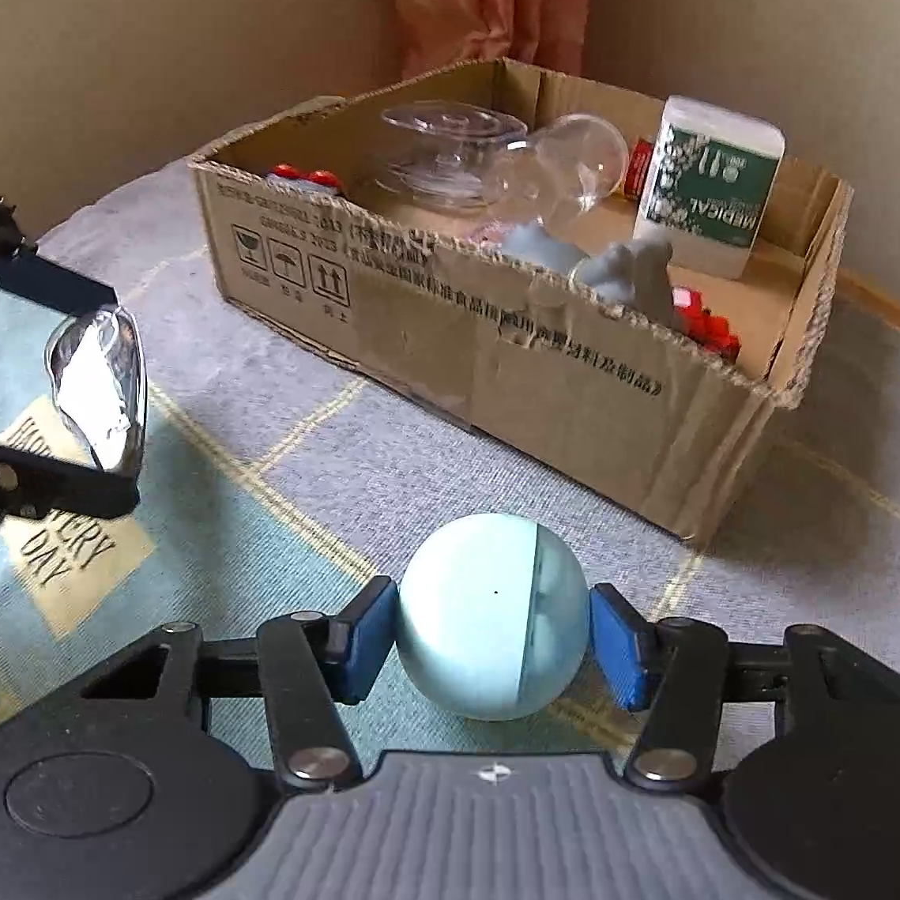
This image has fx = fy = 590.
| the pale blue ball seen at <467, 609> real width (cm) | 4.2 |
| the pale blue ball seen at <467, 609> depth value (cm) | 12.1 |
